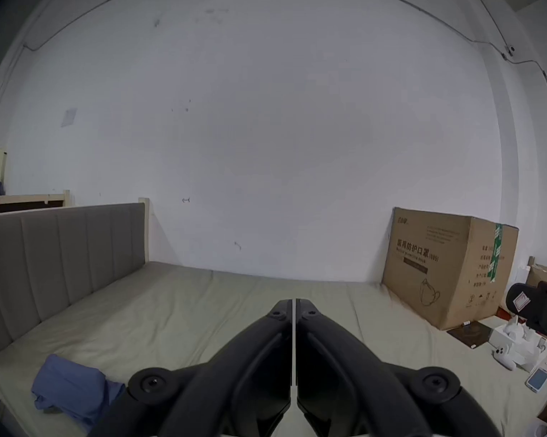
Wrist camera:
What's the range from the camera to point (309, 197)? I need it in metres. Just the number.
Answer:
1.124
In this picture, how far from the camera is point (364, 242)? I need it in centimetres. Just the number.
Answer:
114.6
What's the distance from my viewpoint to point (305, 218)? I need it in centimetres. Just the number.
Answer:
113.4
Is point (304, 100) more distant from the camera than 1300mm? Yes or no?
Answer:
no
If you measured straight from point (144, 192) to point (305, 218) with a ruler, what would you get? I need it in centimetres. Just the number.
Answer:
100.8
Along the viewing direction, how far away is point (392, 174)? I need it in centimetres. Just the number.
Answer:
110.6
